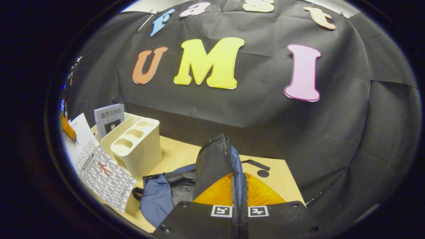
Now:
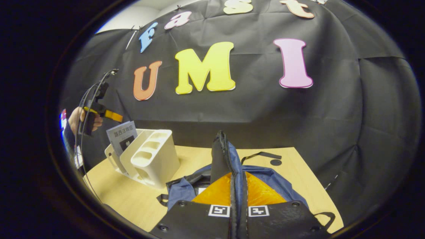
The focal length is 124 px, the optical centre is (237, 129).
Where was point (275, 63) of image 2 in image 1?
[284, 70]
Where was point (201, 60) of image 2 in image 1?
[207, 52]
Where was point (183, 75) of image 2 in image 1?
[184, 65]
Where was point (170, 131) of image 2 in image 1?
[157, 122]
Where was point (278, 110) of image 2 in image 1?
[276, 119]
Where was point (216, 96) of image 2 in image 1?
[214, 93]
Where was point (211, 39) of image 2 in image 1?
[222, 32]
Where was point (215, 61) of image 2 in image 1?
[220, 56]
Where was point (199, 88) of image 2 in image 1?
[198, 82]
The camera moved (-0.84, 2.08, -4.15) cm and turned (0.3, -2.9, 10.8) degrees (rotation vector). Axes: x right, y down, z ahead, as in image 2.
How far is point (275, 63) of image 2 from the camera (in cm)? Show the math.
Match in image 1: (284, 70)
Lens distortion: too large to triangulate
Depth ~ 47.8 cm
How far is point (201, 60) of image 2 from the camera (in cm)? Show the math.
Match in image 1: (207, 52)
Lens distortion: too large to triangulate
Depth ~ 55.1 cm
